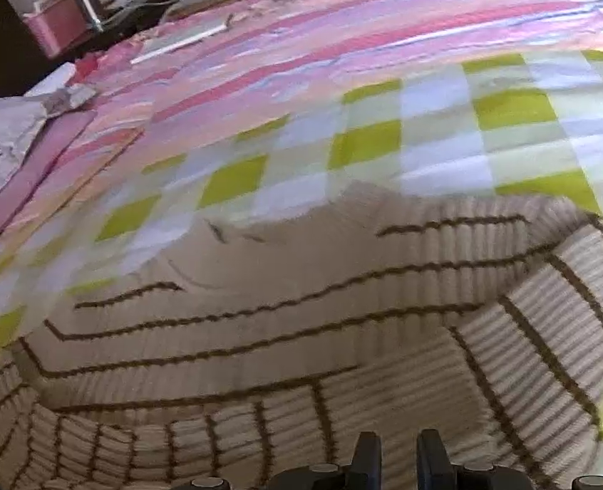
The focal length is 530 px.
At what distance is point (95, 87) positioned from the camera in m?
1.013

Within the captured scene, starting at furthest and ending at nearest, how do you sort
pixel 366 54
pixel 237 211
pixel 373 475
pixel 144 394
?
pixel 366 54 → pixel 237 211 → pixel 144 394 → pixel 373 475

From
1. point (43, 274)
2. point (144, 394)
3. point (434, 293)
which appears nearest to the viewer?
point (434, 293)

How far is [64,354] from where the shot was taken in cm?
33.0

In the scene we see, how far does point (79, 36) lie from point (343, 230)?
1449 millimetres

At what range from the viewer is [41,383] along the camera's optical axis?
0.318 metres

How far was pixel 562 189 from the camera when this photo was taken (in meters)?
0.274

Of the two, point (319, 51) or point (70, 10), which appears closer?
point (319, 51)

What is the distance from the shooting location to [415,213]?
29.0 cm

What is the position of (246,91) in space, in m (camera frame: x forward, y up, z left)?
(0.624, 0.185, 0.069)

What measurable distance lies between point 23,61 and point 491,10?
122.4 centimetres

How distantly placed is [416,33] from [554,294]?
44.9 centimetres

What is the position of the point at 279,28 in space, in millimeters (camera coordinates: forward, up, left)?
(791, 340, 45)

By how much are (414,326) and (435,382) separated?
43mm

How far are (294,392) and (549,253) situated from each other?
0.125m

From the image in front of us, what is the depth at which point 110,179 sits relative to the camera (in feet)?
1.967

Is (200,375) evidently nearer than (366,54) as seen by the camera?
Yes

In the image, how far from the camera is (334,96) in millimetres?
492

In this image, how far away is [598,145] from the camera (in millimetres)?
289

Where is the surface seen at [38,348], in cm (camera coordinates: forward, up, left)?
(34.9, -6.7, 19.4)

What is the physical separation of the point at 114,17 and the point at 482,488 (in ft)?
5.330

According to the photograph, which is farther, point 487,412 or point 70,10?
point 70,10

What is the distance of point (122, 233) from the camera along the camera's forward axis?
0.445m
